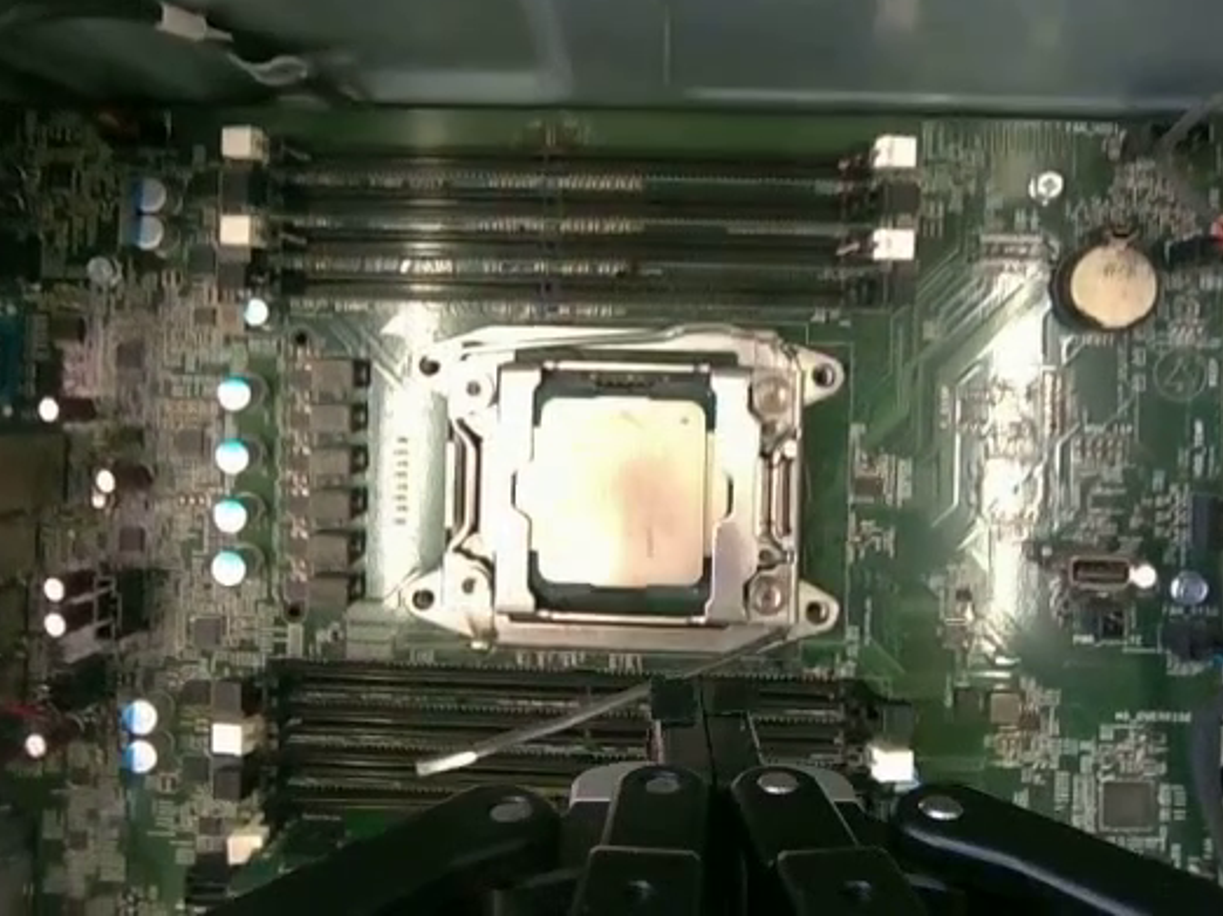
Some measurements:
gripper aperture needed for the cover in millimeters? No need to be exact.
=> Around 100 millimeters
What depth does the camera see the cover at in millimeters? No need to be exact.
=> Around 214 millimeters
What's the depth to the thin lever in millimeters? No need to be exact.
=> Around 218 millimeters
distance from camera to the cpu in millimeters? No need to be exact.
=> Around 214 millimeters
